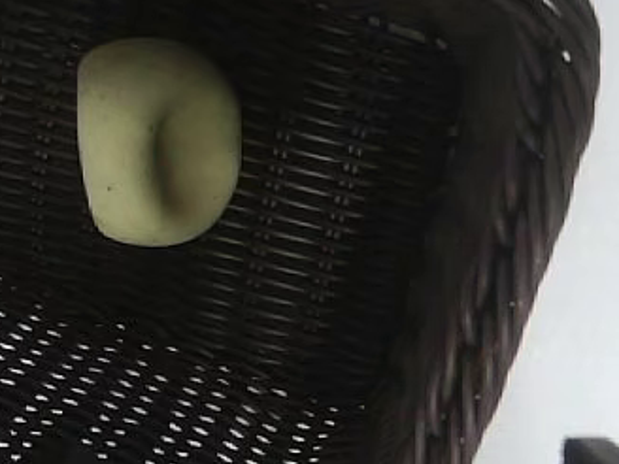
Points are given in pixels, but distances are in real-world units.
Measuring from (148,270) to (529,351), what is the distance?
12.6 cm

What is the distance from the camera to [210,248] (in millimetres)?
316

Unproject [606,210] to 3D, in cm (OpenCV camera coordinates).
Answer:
(8.7, -0.6, 28.5)

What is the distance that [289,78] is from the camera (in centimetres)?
30.1

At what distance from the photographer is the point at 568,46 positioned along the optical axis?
191 millimetres

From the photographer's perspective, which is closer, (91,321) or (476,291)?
(476,291)

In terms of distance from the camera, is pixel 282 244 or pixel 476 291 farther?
pixel 282 244

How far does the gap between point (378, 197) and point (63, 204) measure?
10.8cm

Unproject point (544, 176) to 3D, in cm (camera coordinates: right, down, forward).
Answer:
(4.8, -1.1, 19.9)

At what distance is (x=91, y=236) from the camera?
1.073ft

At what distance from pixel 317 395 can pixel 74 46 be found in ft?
0.451

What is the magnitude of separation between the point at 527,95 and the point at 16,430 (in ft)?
0.594

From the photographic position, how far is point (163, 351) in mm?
324

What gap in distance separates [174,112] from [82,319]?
0.288 feet

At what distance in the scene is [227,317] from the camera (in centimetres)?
31.8

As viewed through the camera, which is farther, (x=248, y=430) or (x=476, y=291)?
(x=248, y=430)

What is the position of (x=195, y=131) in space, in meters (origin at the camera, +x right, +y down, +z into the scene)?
(-0.034, -0.030, 0.289)

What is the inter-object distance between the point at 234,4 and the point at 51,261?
0.354 ft

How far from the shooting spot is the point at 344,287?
0.306 meters

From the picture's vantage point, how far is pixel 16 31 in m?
0.322

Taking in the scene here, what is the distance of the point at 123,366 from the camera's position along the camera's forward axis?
12.50 inches
